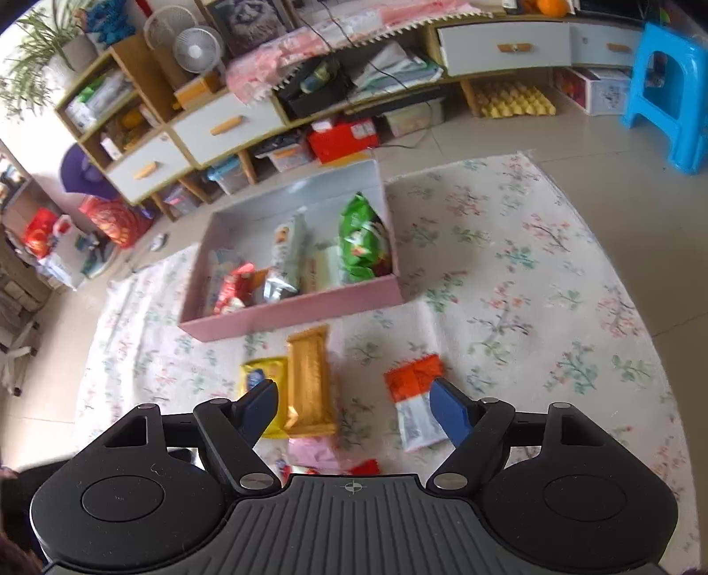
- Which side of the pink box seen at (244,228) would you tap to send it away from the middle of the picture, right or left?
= right
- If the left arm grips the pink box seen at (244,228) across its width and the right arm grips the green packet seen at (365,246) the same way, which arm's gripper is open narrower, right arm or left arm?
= right arm
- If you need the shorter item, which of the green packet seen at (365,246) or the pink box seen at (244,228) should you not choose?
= the pink box
